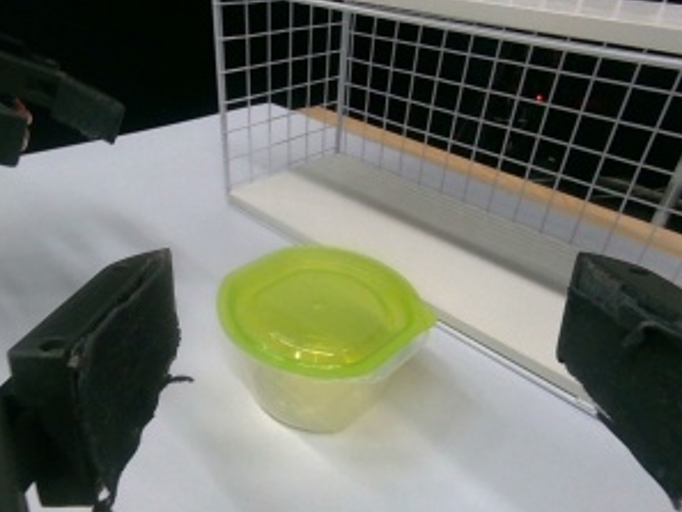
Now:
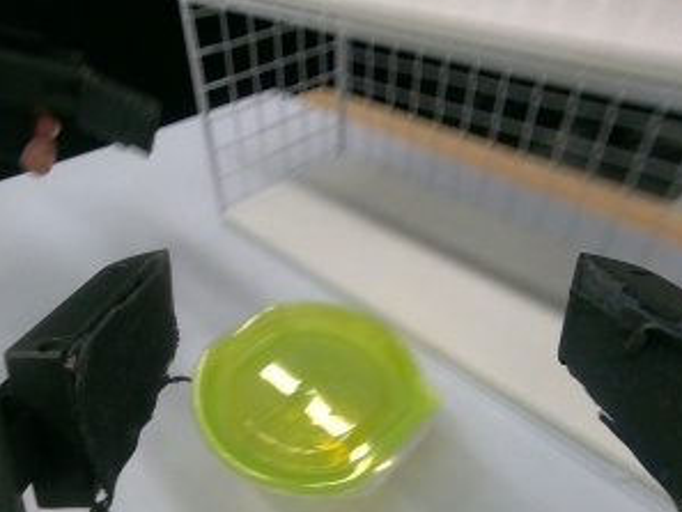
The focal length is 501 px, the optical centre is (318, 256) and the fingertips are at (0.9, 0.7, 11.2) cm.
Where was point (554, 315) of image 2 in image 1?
[530, 285]
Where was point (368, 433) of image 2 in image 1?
[373, 341]
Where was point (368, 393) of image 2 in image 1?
[372, 315]
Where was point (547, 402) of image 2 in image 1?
[524, 348]
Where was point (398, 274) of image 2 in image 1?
[391, 247]
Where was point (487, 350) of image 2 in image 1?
[473, 308]
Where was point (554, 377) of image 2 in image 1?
[535, 334]
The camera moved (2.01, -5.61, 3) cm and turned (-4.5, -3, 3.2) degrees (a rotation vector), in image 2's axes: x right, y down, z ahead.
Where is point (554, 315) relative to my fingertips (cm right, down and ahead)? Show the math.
Match in image 1: (530, 285)
Lens distortion: small
Corrected for the turn = (530, 285) rotated by (4.5, 3, -3.2) degrees = (562, 233)
Parallax in y = 233 - 315 = -82 px
Pixels from centre = 233 - 256 = -23 px
Depth = (focal length · move down - pixels from centre · move ahead) / parallax = (501 · (-5.61) - (-23) · 3) / (-82) = (-2810.61 - (-69)) / (-82) = -2741.61 / (-82) = 33.4 cm
Right of the camera ≈ 15.9 cm
Down from the camera ≈ 4.0 cm
From the fingertips = (right, down, depth) - fingertips = (15.9, 4.0, 33.4) - (0.9, 0.7, 11.2) = (15.0, 3.3, 22.2) cm
Between the fingers? no
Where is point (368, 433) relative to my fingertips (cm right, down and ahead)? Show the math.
Match in image 1: (373, 341)
Lens distortion: small
Corrected for the turn = (373, 341) rotated by (4.5, 3, -3.2) degrees = (403, 298)
Parallax in y = 298 - 433 = -135 px
Pixels from centre = 298 - 256 = 42 px
Depth = (focal length · move down - pixels from centre · move ahead) / parallax = (501 · (-5.61) - 42 · 3) / (-135) = (-2810.61 - 126) / (-135) = -2936.61 / (-135) = 21.8 cm
Right of the camera = (x - centre x) · depth / focal length = (368 - 318) · 21.8 / 501 = 2.2 cm
Down from the camera = (y - centre y) · depth / focal length = (433 - 256) · 21.8 / 501 = 7.7 cm
From the fingertips = (right, down, depth) - fingertips = (2.2, 7.7, 21.8) - (0.9, 0.7, 11.2) = (1.3, 7.0, 10.6) cm
Between the fingers? no
